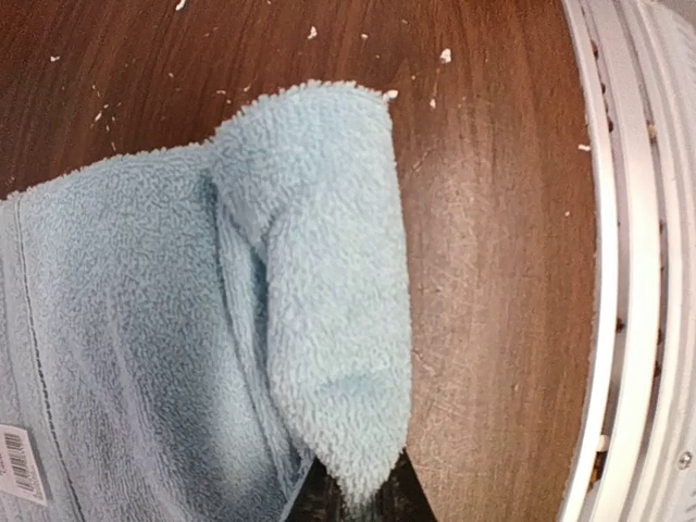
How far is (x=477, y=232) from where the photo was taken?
0.395ft

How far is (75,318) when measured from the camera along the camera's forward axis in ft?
0.32

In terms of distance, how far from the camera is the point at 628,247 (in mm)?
126

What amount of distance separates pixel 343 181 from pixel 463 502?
11.9 centimetres

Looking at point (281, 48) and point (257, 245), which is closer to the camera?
point (257, 245)

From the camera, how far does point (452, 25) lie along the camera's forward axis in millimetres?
127

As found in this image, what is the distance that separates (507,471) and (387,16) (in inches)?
7.27

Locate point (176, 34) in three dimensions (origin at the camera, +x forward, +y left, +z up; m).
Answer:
(0.117, 0.075, 0.098)

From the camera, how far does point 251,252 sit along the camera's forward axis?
89mm

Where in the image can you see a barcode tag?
(22,467)

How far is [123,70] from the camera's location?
114 mm

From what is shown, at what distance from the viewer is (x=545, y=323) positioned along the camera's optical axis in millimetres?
121

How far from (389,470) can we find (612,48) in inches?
8.45

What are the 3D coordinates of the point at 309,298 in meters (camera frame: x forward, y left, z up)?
(0.075, 0.010, -0.005)

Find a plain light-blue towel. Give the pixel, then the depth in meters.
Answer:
[132, 327], 0.099 meters

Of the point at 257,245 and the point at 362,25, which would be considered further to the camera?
the point at 362,25

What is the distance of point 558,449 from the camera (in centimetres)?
11.8

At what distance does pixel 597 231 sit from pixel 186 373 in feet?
0.52
